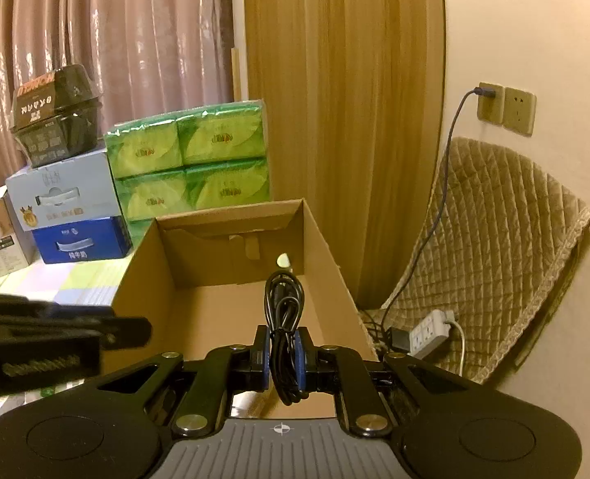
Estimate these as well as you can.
Question: Is the power strip near x=432, y=330 farther from the camera than the open box near x=217, y=301, or is it the other way around?
Answer: power strip

Question: Who is nearer to the camera, the surface at x=424, y=84 or the quilted cushion near x=495, y=243?
Answer: quilted cushion near x=495, y=243

Question: What distance is there between the wood-panelled door near x=344, y=120 and the quilted cushion near x=495, y=243 (mm)?
Answer: 430

Question: Compare the surface at x=138, y=86 with the wood-panelled door near x=344, y=120: which one is closer to the camera?
Answer: wood-panelled door near x=344, y=120

Question: Of the surface at x=136, y=68 and the surface at x=309, y=7, which lies nearer to the camera?
Answer: surface at x=309, y=7

Question: What's the depth to the surface at x=249, y=355 (mm)?
Answer: 96

Question: What's the front-to-back distance from the surface at x=525, y=230 to the surface at x=388, y=82, relative to the camera (mm)?
Answer: 211

Question: How far is it from the open box near x=217, y=301 over to the power strip near x=432, y=330 (mm)?
Answer: 474

